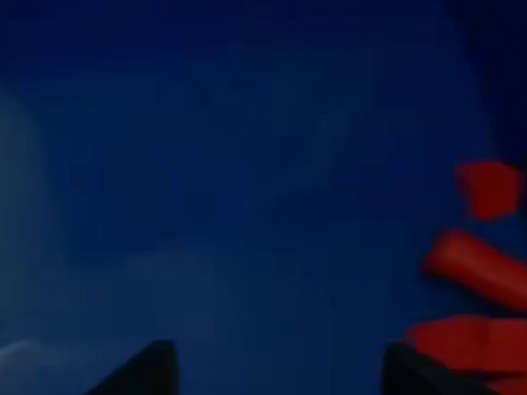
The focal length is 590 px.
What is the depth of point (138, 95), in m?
0.38
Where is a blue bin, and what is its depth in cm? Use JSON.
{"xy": [22, 153], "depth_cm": 36.4}
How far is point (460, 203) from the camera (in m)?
0.39
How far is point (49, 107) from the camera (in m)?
0.37
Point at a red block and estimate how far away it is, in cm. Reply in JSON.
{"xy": [489, 180], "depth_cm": 37.9}
